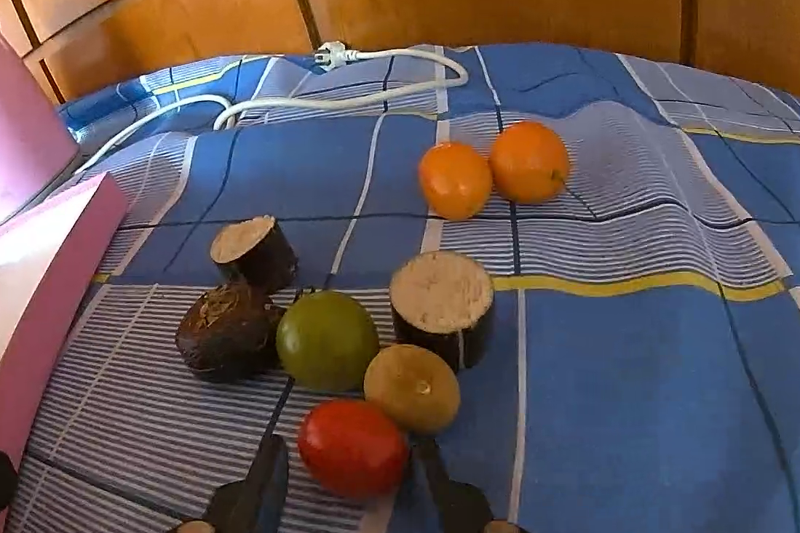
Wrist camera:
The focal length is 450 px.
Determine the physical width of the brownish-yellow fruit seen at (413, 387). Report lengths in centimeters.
2.9 centimeters
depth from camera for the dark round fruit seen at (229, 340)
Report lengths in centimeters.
15.2 centimeters
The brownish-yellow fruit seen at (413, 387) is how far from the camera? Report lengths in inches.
4.8 inches
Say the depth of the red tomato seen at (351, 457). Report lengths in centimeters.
11.4 centimeters
